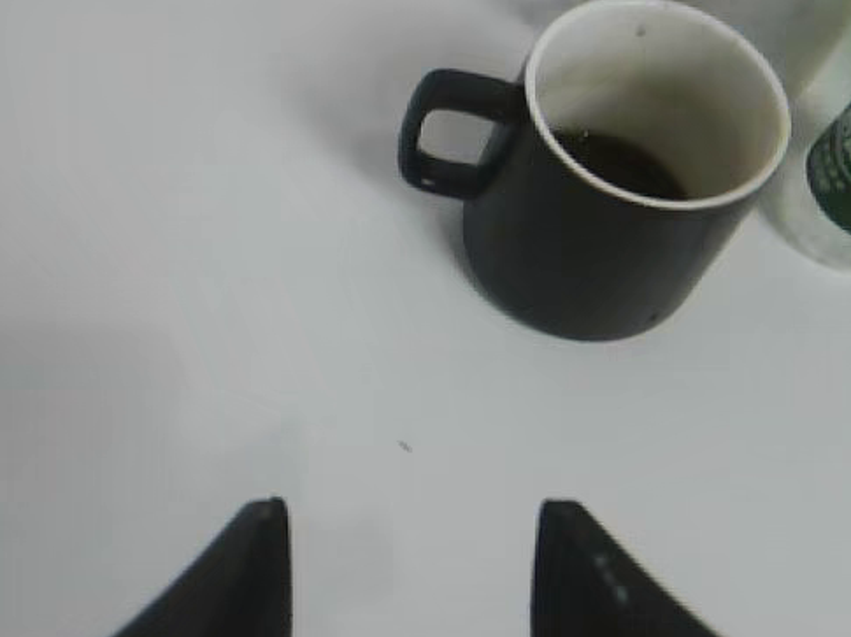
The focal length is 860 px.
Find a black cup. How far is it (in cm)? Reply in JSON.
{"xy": [590, 257], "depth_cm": 27.0}
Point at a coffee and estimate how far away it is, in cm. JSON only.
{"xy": [616, 160], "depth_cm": 32.1}
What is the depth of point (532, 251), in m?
0.281
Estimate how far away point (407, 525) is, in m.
0.281
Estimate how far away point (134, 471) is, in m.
0.279
